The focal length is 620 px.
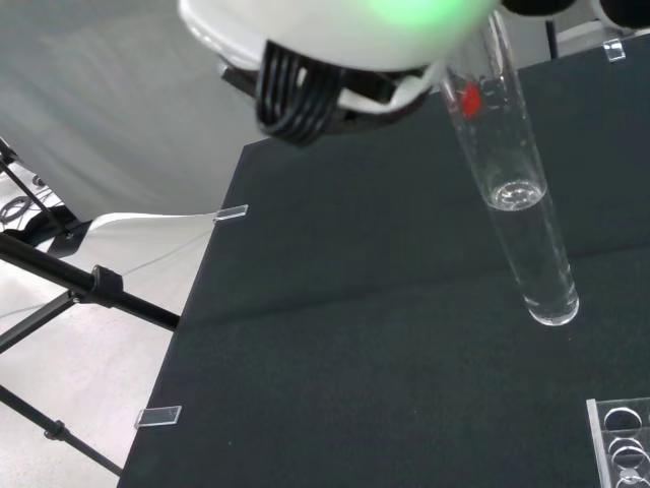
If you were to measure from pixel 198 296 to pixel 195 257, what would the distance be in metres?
1.053

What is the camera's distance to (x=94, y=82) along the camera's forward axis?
135.8 centimetres

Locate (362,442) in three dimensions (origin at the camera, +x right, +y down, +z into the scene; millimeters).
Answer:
(27, 155, 488)

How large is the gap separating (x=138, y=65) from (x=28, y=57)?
23.7 cm

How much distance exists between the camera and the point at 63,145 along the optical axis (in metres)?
1.523

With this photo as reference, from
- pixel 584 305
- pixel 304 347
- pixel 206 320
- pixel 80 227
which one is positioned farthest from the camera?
pixel 80 227

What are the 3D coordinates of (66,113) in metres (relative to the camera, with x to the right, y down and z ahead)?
(-0.600, -0.303, 1.438)

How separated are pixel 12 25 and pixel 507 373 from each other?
1.232m

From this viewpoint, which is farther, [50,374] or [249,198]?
[50,374]

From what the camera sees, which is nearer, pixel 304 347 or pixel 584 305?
pixel 584 305

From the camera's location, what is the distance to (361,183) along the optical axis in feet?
2.390

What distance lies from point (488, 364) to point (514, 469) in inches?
3.48

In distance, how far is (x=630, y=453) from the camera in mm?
409

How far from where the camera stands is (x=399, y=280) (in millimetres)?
595

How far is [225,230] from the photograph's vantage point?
0.762m

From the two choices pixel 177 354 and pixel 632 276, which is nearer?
pixel 632 276

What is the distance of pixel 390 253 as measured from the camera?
2.054 ft

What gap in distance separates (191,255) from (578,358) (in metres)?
1.386

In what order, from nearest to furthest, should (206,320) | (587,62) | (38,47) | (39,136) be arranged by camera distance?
(206,320) < (587,62) < (38,47) < (39,136)

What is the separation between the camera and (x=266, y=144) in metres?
0.873

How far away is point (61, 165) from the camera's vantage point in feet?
5.171

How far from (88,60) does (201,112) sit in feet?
0.818

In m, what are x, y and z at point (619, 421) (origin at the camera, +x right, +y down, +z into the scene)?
(0.198, 0.120, 0.426)
